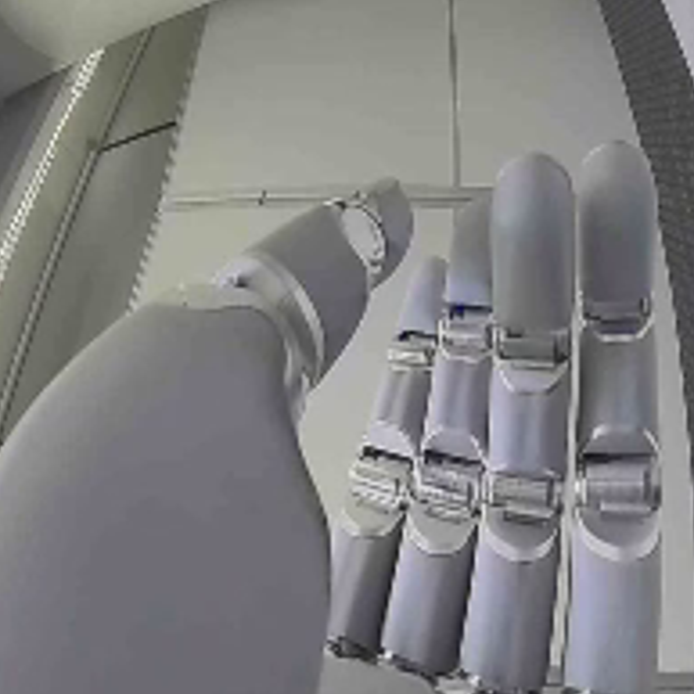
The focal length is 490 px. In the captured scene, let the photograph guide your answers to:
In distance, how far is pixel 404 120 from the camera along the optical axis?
1229 mm

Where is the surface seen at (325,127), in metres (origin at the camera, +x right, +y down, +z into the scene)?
(-0.051, -0.472, 1.275)

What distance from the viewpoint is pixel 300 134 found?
1.286 metres

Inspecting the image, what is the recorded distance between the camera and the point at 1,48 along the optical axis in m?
1.341

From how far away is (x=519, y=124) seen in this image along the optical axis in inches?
45.65

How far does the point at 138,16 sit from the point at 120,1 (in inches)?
2.91

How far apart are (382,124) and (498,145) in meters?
0.298

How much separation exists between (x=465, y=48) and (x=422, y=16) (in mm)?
183

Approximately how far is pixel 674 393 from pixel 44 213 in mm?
2030

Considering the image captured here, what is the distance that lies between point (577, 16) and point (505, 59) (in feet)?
0.922

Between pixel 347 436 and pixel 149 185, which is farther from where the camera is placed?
pixel 149 185

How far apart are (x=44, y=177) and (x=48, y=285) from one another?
35.5 cm

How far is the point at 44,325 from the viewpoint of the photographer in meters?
1.537

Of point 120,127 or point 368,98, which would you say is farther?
point 120,127

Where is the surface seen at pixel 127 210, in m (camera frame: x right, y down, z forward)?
(-0.786, -0.406, 1.641)

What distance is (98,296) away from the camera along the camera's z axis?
1.521 m

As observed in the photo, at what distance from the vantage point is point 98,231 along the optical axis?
5.382 ft

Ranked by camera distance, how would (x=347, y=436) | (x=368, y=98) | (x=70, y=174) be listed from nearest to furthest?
(x=347, y=436) < (x=368, y=98) < (x=70, y=174)

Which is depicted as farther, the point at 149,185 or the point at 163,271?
the point at 149,185

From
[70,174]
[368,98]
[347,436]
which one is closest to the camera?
[347,436]

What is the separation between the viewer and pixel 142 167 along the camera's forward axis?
1707 millimetres

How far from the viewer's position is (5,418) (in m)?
1.381

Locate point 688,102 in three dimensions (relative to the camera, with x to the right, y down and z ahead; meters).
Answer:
(0.259, -0.147, 0.308)
